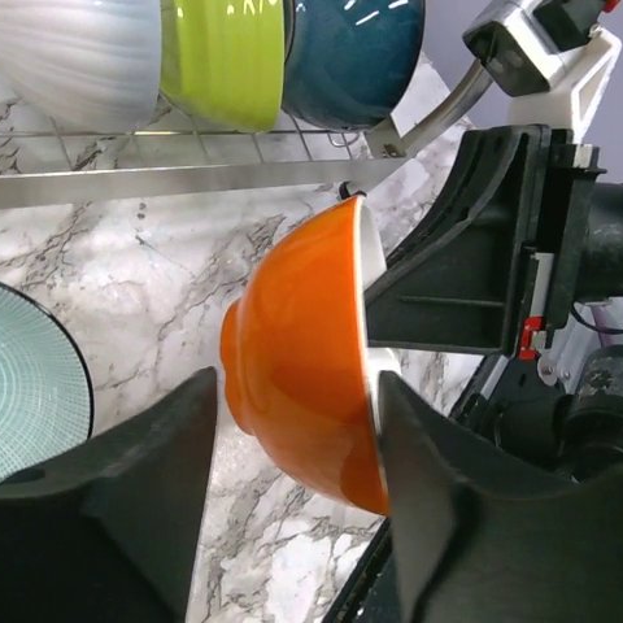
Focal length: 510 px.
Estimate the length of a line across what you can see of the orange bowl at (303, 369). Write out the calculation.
Real size ≈ 8.7 cm
Opposite edges: (296, 228), (323, 493)
Size in the image = √((323 − 296)² + (493 − 228)²) = 266 px
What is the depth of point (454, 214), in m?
0.226
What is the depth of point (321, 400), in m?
0.142
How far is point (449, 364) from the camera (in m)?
0.435
